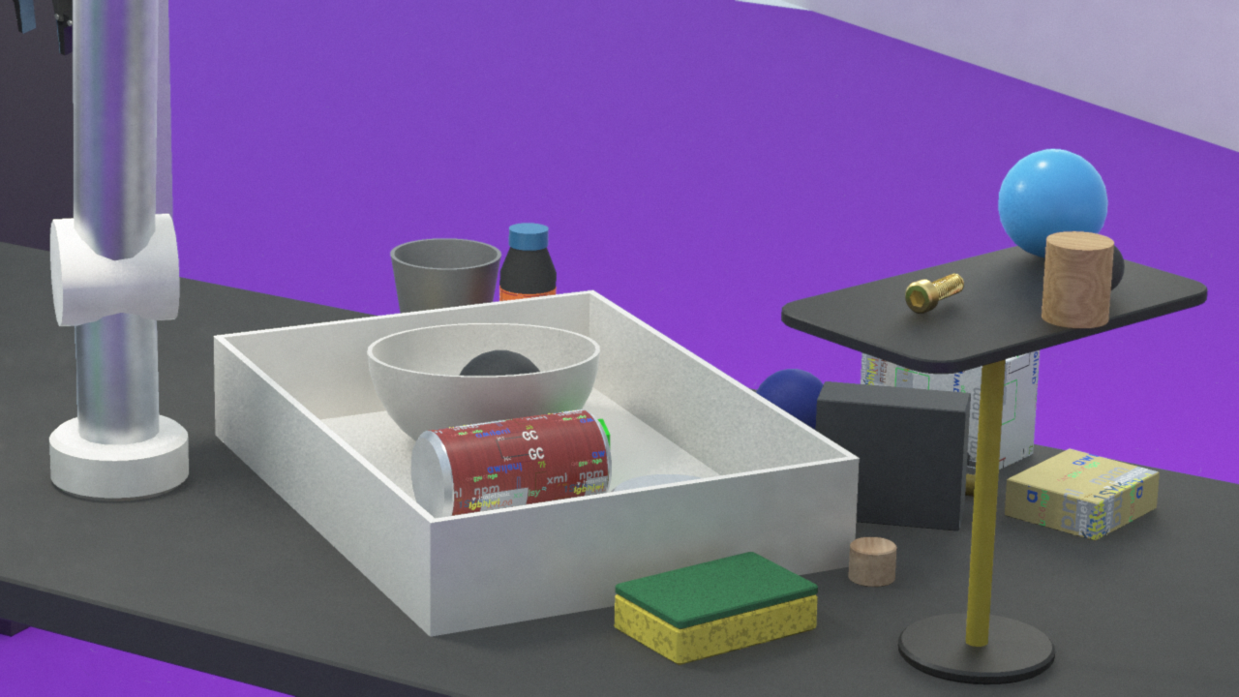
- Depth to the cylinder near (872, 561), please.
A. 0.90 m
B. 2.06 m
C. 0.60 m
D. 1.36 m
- B
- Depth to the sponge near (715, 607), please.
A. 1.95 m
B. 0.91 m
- A
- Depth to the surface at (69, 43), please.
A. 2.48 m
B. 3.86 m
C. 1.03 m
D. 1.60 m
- A
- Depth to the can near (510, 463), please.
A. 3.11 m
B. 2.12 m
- B
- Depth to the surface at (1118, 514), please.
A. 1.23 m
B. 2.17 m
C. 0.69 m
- B
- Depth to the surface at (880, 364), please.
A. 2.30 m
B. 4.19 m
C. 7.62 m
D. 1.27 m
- A
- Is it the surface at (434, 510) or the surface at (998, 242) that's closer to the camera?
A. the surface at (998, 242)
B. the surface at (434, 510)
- B
